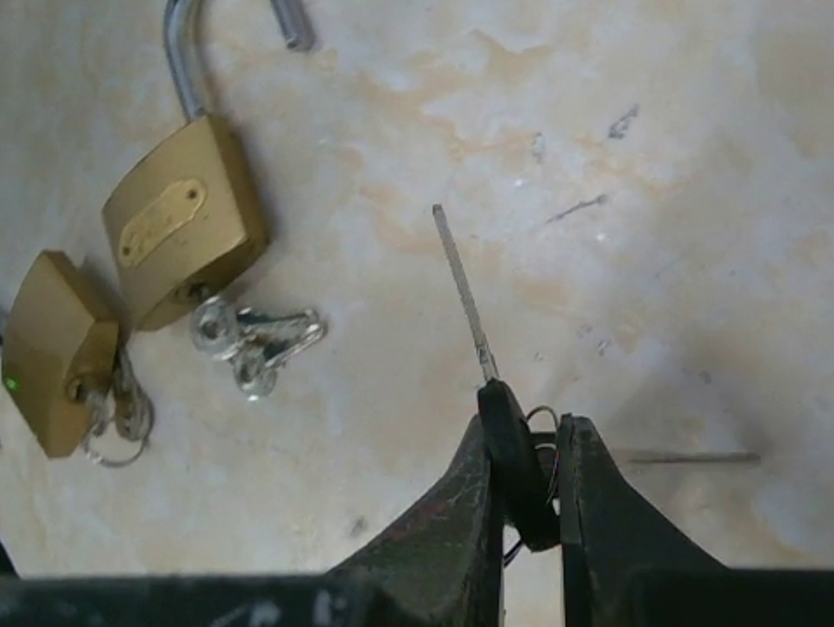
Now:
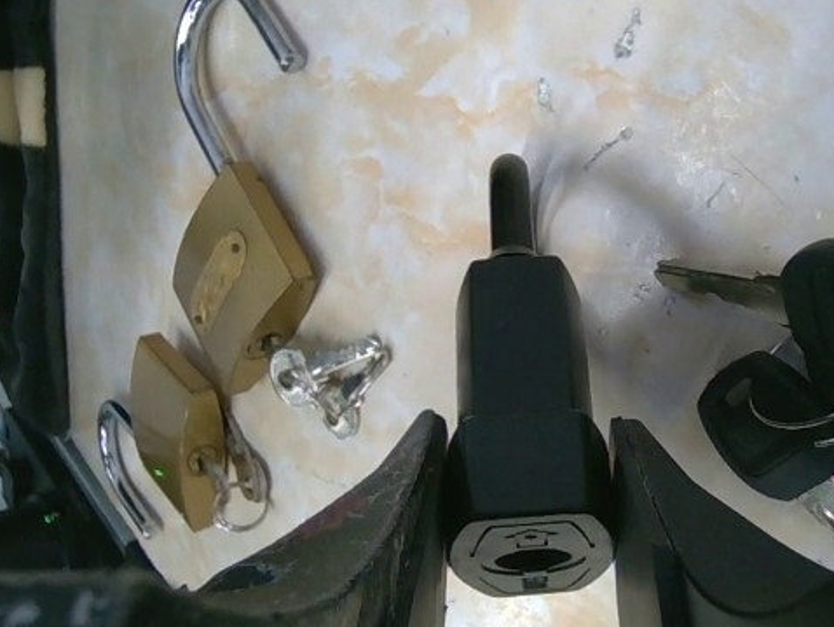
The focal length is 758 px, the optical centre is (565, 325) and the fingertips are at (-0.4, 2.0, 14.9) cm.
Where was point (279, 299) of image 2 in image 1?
[225, 253]
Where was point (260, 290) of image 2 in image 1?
[208, 241]
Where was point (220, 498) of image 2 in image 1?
[94, 430]
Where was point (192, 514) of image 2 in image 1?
[55, 441]
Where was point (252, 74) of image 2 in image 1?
[247, 38]
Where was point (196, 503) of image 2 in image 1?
[63, 431]
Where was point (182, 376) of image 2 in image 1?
[86, 301]
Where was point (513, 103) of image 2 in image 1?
[508, 145]
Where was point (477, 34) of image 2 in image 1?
[489, 77]
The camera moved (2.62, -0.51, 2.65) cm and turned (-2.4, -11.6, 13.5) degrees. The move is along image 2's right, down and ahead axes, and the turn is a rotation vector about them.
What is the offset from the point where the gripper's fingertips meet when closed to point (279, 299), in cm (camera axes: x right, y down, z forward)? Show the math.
Same point in image 1: (225, 253)
Lens distortion: small
Without the rotation = (225, 253) rotated by (2.4, 11.6, -13.5) degrees = (384, 286)
Shift in x = 384 - 279 = 105 px
Pixels from centre = 384 - 565 = -181 px
Depth = (focal length * move right - pixels from centre * move ahead) / shift = (758 * 2.62 - (-181) * 2.65) / 105 = (1985.96 - (-479.65)) / 105 = 2465.61 / 105 = 23.5 cm
Right of the camera = (x - centre x) * depth / focal length = (279 - 565) * 23.5 / 758 = -8.9 cm
Down from the camera = (y - centre y) * depth / focal length = (299 - 325) * 23.5 / 758 = -0.8 cm
From the fingertips = (right, down, depth) - fingertips = (-8.9, -0.8, 23.5) - (-0.4, 2.0, 14.9) = (-8.5, -2.8, 8.6) cm
Between the fingers? no
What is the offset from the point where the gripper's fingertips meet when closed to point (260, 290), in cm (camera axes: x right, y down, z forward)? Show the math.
Same point in image 1: (208, 241)
Lens distortion: small
Without the rotation = (208, 241) rotated by (2.4, 11.6, -13.5) degrees = (367, 279)
Shift in x = 367 - 260 = 107 px
Pixels from centre = 367 - 565 = -198 px
Depth = (focal length * move right - pixels from centre * move ahead) / shift = (758 * 2.62 - (-198) * 2.65) / 107 = (1985.96 - (-524.7)) / 107 = 2510.66 / 107 = 23.5 cm
Right of the camera = (x - centre x) * depth / focal length = (260 - 565) * 23.5 / 758 = -9.5 cm
Down from the camera = (y - centre y) * depth / focal length = (290 - 325) * 23.5 / 758 = -1.1 cm
From the fingertips = (right, down, depth) - fingertips = (-9.5, -1.1, 23.5) - (-0.4, 2.0, 14.9) = (-9.1, -3.1, 8.6) cm
Between the fingers? no
